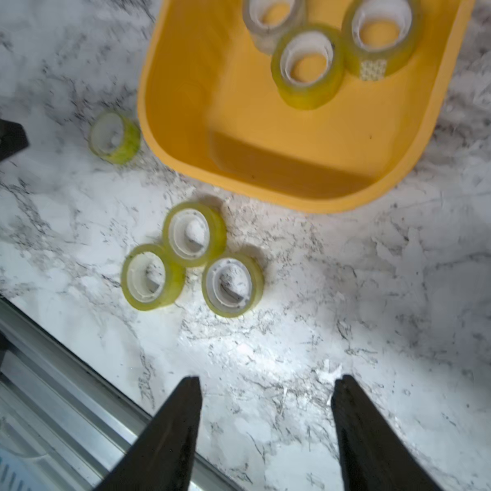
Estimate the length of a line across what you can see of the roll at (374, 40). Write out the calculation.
Actual size ≈ 4.7 cm
Edge pixels: (343, 40), (418, 40)
Apparent size = 418 − 343 = 75 px
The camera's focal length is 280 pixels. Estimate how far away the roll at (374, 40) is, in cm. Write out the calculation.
Depth = focal length × actual size / apparent size = 280 × 4.7 / 75 = 17.5 cm
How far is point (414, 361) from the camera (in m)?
0.174
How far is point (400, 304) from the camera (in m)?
0.180
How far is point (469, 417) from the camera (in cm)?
16.4
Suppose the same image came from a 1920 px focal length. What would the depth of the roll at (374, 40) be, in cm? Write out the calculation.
Depth = focal length × actual size / apparent size = 1920 × 4.7 / 75 = 120.3 cm
